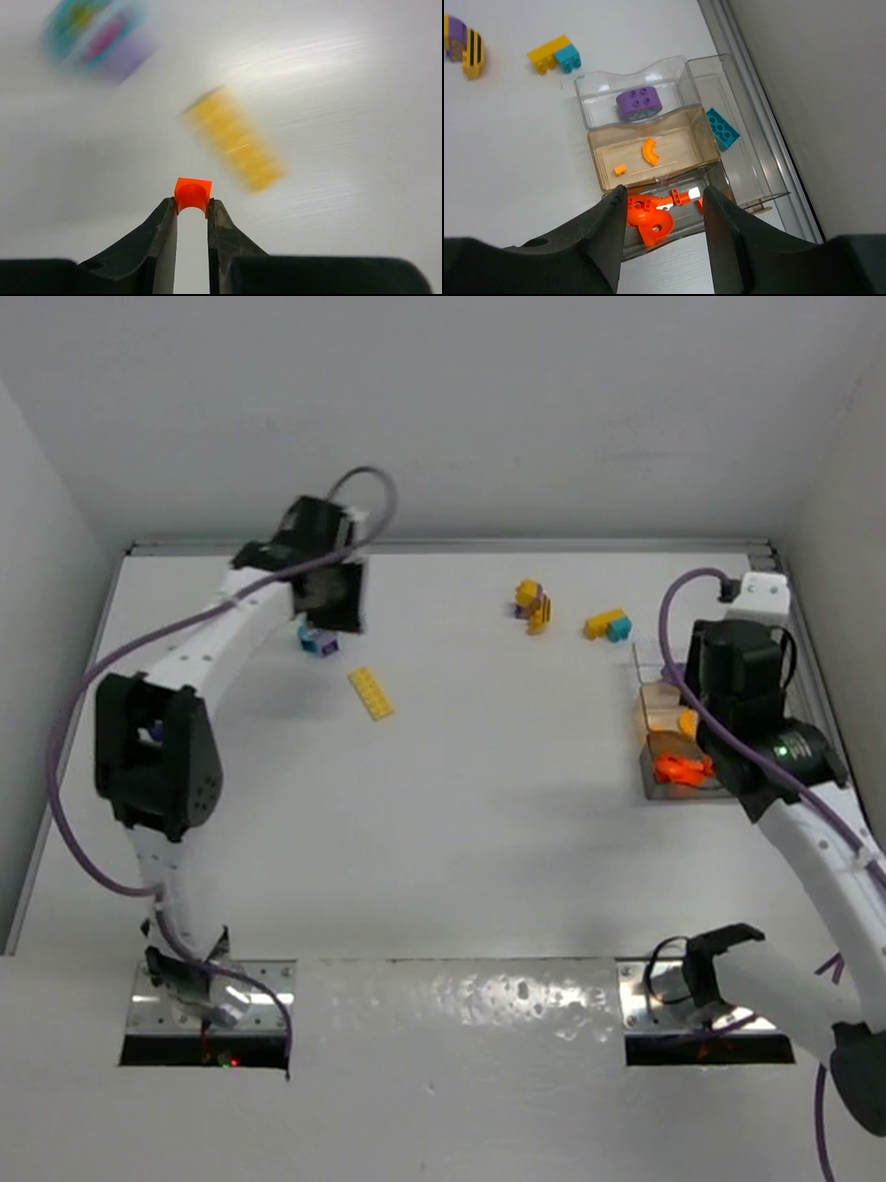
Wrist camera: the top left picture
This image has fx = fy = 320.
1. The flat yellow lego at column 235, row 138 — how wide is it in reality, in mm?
41 millimetres
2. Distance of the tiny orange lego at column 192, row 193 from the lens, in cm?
14.2 centimetres
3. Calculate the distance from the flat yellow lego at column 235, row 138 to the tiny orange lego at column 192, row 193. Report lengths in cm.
14.7 centimetres
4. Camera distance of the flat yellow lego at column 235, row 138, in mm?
279 millimetres
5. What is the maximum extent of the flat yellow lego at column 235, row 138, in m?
0.105 metres
